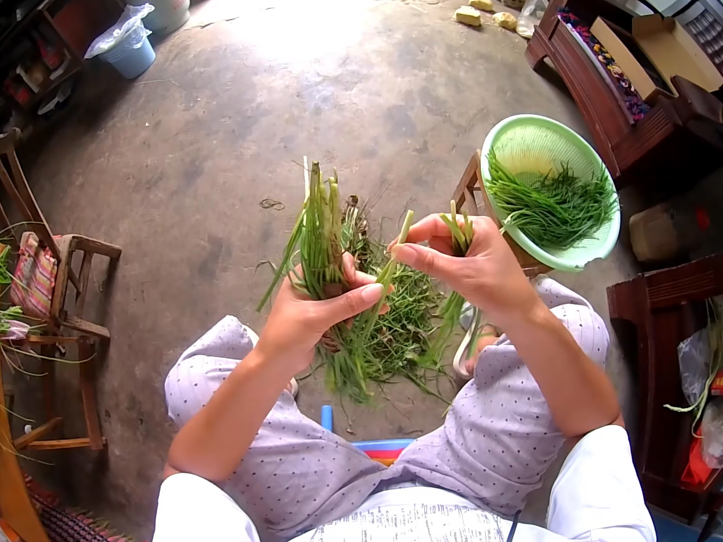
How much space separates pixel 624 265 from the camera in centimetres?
88.9

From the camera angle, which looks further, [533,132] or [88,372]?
[88,372]

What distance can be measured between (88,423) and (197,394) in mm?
888

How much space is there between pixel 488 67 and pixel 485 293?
1.268 metres

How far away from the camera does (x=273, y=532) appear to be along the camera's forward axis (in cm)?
35.9

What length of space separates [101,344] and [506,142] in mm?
1313

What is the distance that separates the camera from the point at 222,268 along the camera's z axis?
2.889 feet

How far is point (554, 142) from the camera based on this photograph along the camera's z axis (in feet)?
1.861

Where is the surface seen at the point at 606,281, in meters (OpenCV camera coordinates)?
(0.857, 0.037, 0.852)

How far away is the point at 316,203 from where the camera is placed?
0.233 metres

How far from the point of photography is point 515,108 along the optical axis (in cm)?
100.5

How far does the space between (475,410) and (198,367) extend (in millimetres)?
423

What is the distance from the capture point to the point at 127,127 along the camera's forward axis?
982 mm

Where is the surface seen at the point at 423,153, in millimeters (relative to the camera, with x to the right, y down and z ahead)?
(201, -375, 944)

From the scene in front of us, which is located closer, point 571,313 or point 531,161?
point 571,313

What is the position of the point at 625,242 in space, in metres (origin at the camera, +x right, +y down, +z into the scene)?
(1.073, -0.113, 0.938)

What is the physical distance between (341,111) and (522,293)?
0.958m

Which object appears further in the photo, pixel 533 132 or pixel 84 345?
pixel 84 345

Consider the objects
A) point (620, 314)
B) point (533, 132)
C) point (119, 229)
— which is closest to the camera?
point (533, 132)

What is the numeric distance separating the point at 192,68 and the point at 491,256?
4.873ft

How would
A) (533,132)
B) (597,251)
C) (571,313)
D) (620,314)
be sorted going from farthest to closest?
(620,314) → (533,132) → (597,251) → (571,313)

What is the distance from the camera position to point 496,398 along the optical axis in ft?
1.361

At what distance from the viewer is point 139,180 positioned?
93.6cm
